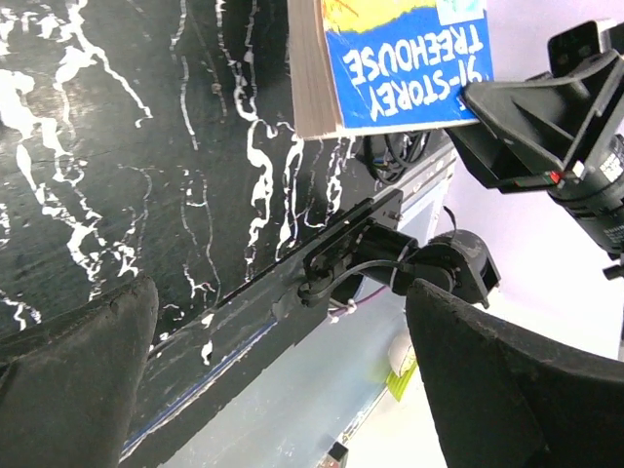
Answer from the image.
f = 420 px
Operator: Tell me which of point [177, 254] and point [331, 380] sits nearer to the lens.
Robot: Point [177, 254]
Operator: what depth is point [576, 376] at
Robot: About 0.069 m
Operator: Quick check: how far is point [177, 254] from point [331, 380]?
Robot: About 0.422 m
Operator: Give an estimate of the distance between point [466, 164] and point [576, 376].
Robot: About 0.280 m
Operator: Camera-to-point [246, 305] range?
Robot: About 0.366 m
